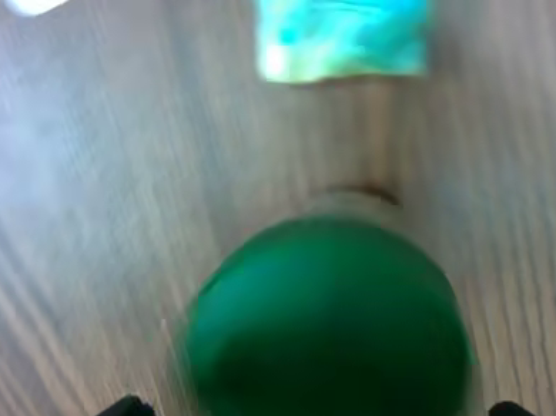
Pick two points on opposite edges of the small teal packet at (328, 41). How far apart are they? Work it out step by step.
Real size ≈ 5.1 cm
Edges: (257, 41), (425, 41)
Size in pixels = 425 − 257 = 168 px
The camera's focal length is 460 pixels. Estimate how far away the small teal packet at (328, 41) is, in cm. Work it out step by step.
Depth = focal length × real size ÷ size in pixels = 460 × 5.1 ÷ 168 = 14.0 cm
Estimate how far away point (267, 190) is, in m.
0.19
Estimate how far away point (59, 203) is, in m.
0.19
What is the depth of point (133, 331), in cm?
20.9
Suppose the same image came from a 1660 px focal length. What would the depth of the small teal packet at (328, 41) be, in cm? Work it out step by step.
Depth = focal length × real size ÷ size in pixels = 1660 × 5.1 ÷ 168 = 50.4 cm
